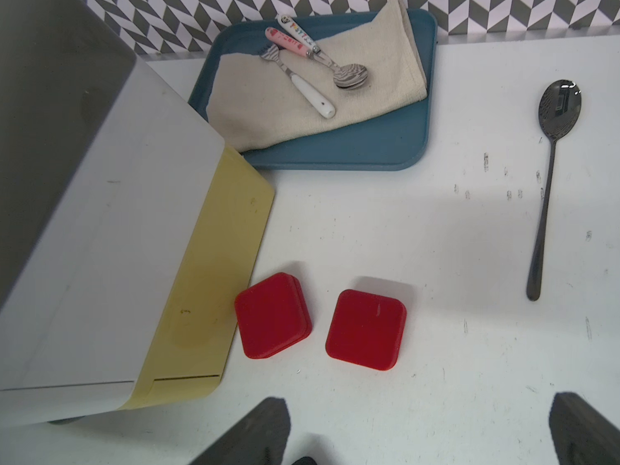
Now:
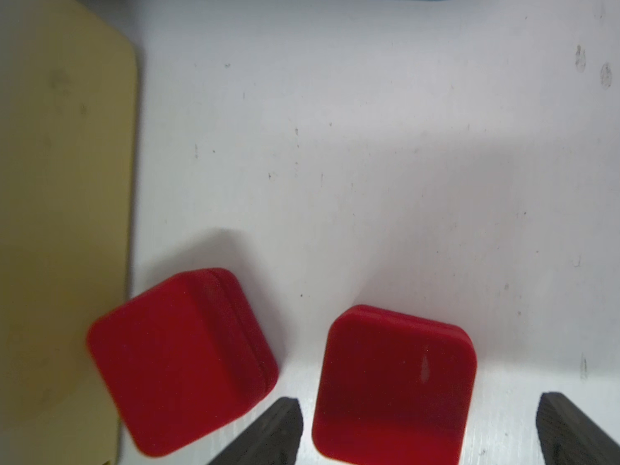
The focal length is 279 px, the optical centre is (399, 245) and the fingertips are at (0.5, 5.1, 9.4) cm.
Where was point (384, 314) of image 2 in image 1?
[363, 291]
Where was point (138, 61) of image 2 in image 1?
[274, 194]
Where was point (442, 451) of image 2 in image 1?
[386, 351]
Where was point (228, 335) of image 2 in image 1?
[293, 300]
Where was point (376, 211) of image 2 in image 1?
[365, 251]
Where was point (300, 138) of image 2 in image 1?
[335, 222]
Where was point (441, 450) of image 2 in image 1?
[385, 350]
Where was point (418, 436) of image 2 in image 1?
[374, 344]
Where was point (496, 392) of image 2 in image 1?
[420, 340]
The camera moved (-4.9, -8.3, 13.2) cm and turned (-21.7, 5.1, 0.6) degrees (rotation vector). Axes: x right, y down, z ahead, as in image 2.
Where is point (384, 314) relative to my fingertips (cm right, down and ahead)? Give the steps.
In image 1: (363, 291)
Lens distortion: small
Corrected for the turn = (363, 291) rotated by (21.7, -5.1, -0.6) degrees = (337, 184)
Disparity in y = 184 - 314 = -130 px
Pixels from centre = 184 - 245 = -61 px
Depth = (focal length * move down - pixels from centre * move ahead) / disparity = (279 * (-8.3) - (-61) * 13.2) / (-130) = (-2315.7 - (-805.2)) / (-130) = -1510.5 / (-130) = 11.6 cm
Right of the camera ≈ -0.6 cm
Down from the camera ≈ 2.7 cm
From the fingertips = (right, down, depth) - fingertips = (-0.6, 2.7, 11.6) - (0.5, 5.1, 9.4) = (-1.1, -2.4, 2.2) cm
Would the fingertips close on that exact spot? no
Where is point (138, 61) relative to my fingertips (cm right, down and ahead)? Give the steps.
In image 1: (274, 194)
Lens distortion: small
Corrected for the turn = (274, 194) rotated by (21.7, -5.1, -0.6) degrees = (217, 66)
Disparity in x = 217 - 138 = 79 px
Pixels from centre = 217 - 399 = -182 px
Depth = (focal length * move right - pixels from centre * move ahead) / disparity = (279 * (-4.9) - (-182) * 13.2) / 79 = (-1367.1 - (-2402.4)) / 79 = 1035.3 / 79 = 13.1 cm
Right of the camera ≈ -12.4 cm
Down from the camera ≈ -8.1 cm
From the fingertips = (right, down, depth) - fingertips = (-12.4, -8.1, 13.1) - (0.5, 5.1, 9.4) = (-12.9, -13.2, 3.7) cm
Would the fingertips close on that exact spot? no
